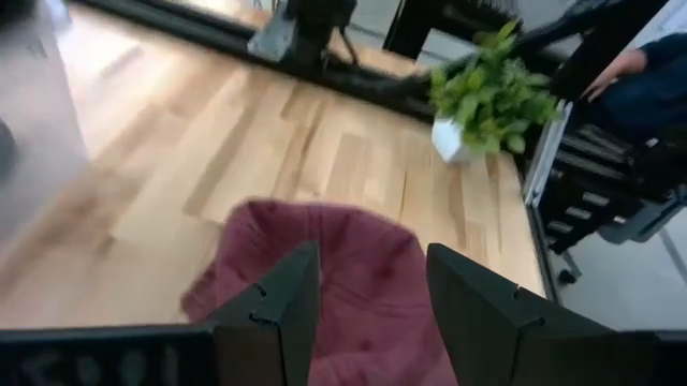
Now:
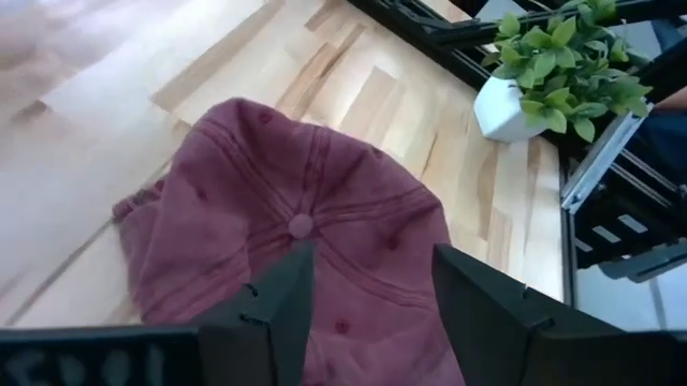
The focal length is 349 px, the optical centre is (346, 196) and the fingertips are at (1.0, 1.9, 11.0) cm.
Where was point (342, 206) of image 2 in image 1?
[343, 256]
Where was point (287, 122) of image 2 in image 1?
[288, 207]
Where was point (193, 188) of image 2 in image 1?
[235, 273]
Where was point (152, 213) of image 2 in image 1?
[213, 298]
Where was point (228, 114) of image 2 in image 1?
[244, 212]
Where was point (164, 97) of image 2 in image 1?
[191, 207]
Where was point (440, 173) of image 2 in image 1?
[415, 205]
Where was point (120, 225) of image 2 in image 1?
[189, 311]
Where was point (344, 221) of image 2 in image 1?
[346, 267]
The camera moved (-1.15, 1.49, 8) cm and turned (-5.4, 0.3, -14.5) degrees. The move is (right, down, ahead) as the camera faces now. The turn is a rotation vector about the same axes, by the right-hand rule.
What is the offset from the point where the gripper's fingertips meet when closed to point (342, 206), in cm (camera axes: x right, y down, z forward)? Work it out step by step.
In image 1: (343, 256)
Lens distortion: small
Corrected for the turn = (343, 256) rotated by (5.4, -0.3, 14.5) degrees = (331, 220)
Disparity in y = 220 - 206 = 14 px
Pixels from centre = 220 - 196 = 24 px
Depth = (focal length × move down - pixels from centre × move ahead) / disparity = (349 × 1.49 - 24 × 8) / 14 = (520.01 - 192) / 14 = 328.01 / 14 = 23.4 cm
Right of the camera = (x - centre x) × depth / focal length = (342 - 346) × 23.4 / 349 = -0.3 cm
Down from the camera = (y - centre y) × depth / focal length = (206 - 196) × 23.4 / 349 = 0.7 cm
From the fingertips = (right, down, depth) - fingertips = (-0.3, 0.7, 23.4) - (1.0, 1.9, 11.0) = (-1.3, -1.2, 12.4) cm
Would the fingertips close on that exact spot? no
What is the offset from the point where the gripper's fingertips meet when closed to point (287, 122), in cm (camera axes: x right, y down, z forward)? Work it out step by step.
In image 1: (288, 207)
Lens distortion: small
Corrected for the turn = (288, 207) rotated by (5.4, -0.3, 14.5) degrees = (289, 159)
Disparity in y = 159 - 122 = 37 px
Pixels from centre = 159 - 196 = -37 px
Depth = (focal length × move down - pixels from centre × move ahead) / disparity = (349 × 1.49 - (-37) × 8) / 37 = (520.01 - (-296)) / 37 = 816.01 / 37 = 22.1 cm
Right of the camera = (x - centre x) × depth / focal length = (287 - 346) × 22.1 / 349 = -3.7 cm
Down from the camera = (y - centre y) × depth / focal length = (122 - 196) × 22.1 / 349 = -4.7 cm
From the fingertips = (right, down, depth) - fingertips = (-3.7, -4.7, 22.1) - (1.0, 1.9, 11.0) = (-4.7, -6.6, 11.1) cm
Would the fingertips close on that exact spot? no
